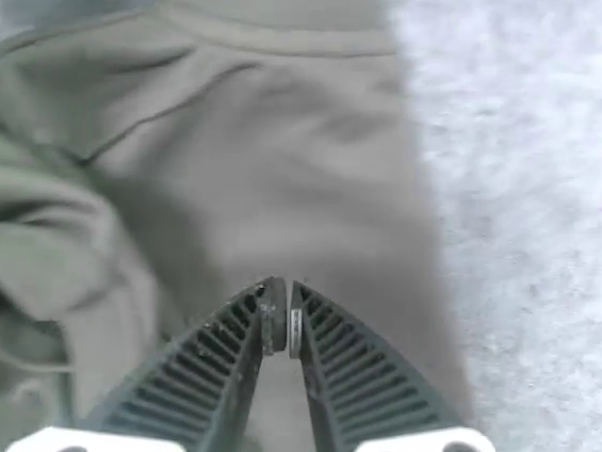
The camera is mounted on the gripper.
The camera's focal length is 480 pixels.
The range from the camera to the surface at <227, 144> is 15 centimeters.
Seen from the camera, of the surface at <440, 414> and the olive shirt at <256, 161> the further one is the olive shirt at <256, 161>.
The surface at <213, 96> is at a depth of 15 centimeters.
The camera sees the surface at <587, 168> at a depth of 19 centimeters.
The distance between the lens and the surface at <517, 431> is 21 centimeters.
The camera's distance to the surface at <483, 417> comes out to 21 centimeters.
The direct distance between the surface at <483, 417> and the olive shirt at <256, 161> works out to 15 centimeters.
